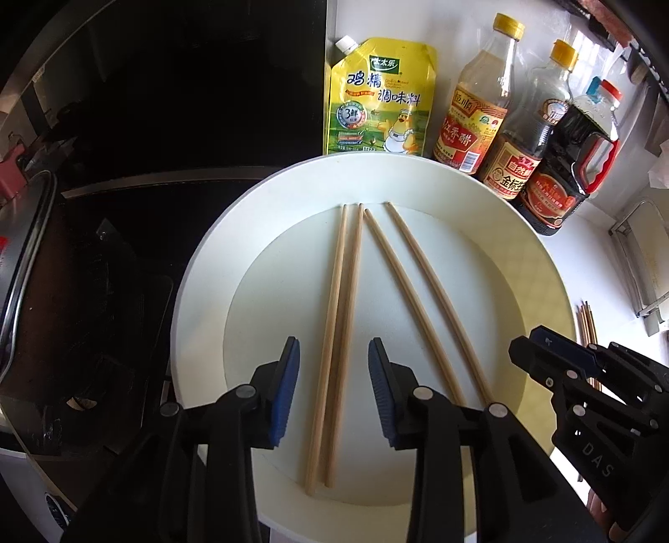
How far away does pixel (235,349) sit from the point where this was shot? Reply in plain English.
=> The camera is 17.3 cm from pixel (235,349).
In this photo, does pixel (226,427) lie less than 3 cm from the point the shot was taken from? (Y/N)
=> N
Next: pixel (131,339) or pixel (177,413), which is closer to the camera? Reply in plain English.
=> Pixel (177,413) is the nearer one.
